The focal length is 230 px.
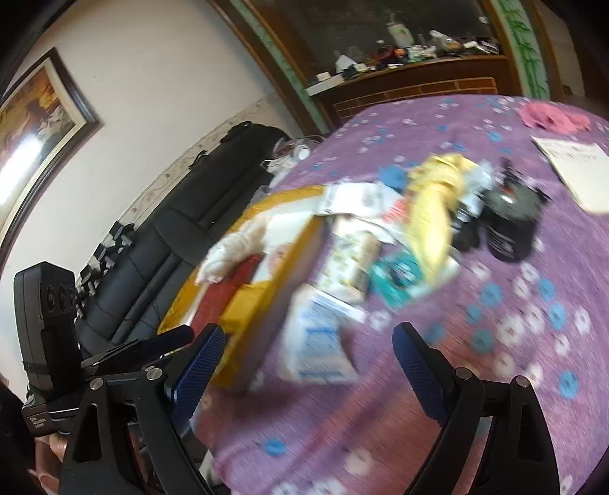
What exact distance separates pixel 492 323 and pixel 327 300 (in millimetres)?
137

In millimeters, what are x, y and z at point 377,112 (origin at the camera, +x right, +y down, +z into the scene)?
(199, -401, 546)

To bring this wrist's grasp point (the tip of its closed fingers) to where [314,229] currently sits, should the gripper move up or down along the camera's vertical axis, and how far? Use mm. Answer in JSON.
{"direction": "up", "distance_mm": 69}

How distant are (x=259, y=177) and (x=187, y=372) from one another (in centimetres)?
134.4

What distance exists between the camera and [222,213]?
122.3 cm

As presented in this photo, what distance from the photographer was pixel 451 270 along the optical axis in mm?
163

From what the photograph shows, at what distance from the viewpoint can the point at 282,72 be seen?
118.8 centimetres

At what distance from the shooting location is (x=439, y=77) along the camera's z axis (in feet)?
2.361

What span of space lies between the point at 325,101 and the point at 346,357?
1.507 meters

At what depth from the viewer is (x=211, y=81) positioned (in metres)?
1.136

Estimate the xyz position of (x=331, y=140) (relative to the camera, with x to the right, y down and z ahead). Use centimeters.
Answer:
(6.5, -28.7, 53.0)

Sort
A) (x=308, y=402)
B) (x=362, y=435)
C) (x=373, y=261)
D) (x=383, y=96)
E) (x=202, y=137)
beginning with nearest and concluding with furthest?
(x=362, y=435)
(x=308, y=402)
(x=373, y=261)
(x=383, y=96)
(x=202, y=137)

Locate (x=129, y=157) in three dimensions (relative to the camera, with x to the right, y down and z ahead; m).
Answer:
(-0.995, -0.573, 0.995)

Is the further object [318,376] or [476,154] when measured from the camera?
[476,154]

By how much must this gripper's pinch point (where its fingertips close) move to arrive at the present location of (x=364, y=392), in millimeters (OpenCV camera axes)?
(39, 53, 9)

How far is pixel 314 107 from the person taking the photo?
1.303 m

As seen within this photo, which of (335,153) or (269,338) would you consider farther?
(335,153)

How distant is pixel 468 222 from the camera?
170mm

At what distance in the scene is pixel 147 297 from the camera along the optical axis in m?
1.005

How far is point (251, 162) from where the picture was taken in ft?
4.252

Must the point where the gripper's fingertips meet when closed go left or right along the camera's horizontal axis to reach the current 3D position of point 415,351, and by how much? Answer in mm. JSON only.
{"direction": "right", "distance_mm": 42}

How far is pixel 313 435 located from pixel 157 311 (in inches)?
46.25

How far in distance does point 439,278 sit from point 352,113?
1373mm

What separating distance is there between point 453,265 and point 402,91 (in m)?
1.179

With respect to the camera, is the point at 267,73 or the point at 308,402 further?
the point at 267,73

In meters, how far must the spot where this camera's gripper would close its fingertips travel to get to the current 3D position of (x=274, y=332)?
0.100

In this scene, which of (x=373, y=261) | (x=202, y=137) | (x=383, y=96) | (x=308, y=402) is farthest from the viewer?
(x=202, y=137)
